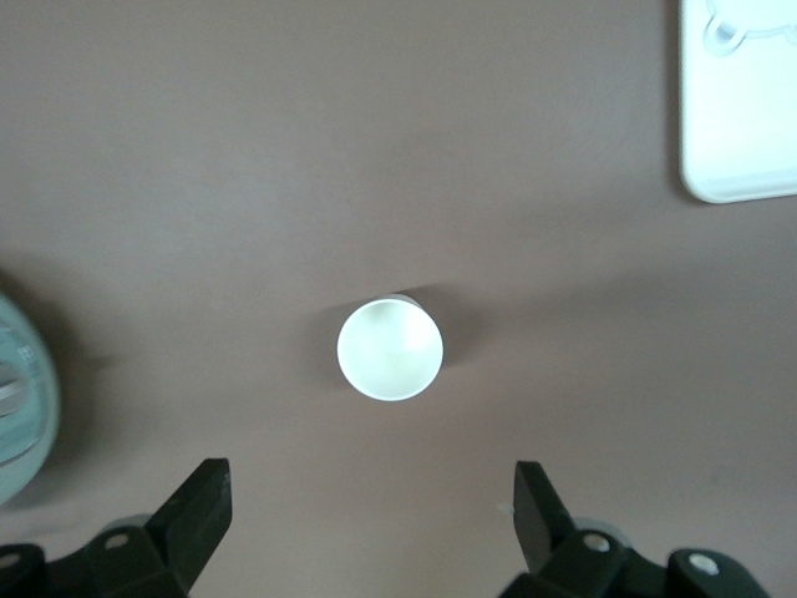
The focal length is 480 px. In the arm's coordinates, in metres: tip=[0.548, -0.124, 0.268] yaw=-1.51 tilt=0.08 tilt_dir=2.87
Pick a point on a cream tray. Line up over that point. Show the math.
Cream tray: pixel (736, 148)
Where the gripper would land: (398, 324)
Offset right in the image ≈ 0.283 m
Offset up in the image ≈ 0.144 m
Image right, in the arm's axes = (cos(yaw), sin(yaw)) = (cos(-1.51), sin(-1.51)) = (0.061, -0.998)
Image up, in the arm's axes = (-sin(yaw), cos(yaw)) = (0.998, 0.061)
Move = offset right × image right + offset up × image up = 0.283 × (0.061, -0.998) + 0.144 × (0.998, 0.061) = (0.161, -0.274) m
New position = tip + move = (0.548, -0.124) + (0.161, -0.274) = (0.709, -0.398) m
Length of the move = √(0.161² + (-0.274)²) = 0.318 m
Lined up to begin with (within 0.02 m)? 0.318 ≥ 0.02, so no
